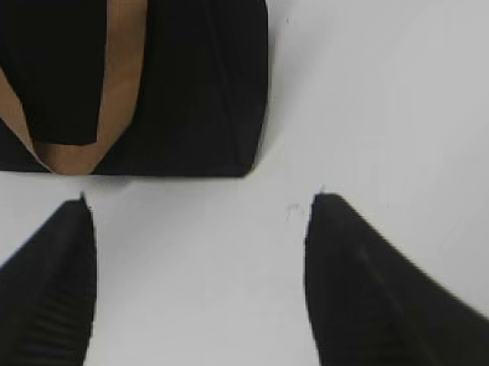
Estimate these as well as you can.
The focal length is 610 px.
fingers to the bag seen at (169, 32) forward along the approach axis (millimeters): 289
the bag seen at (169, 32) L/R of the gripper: left
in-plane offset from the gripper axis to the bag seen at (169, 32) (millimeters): 16 left, 39 down
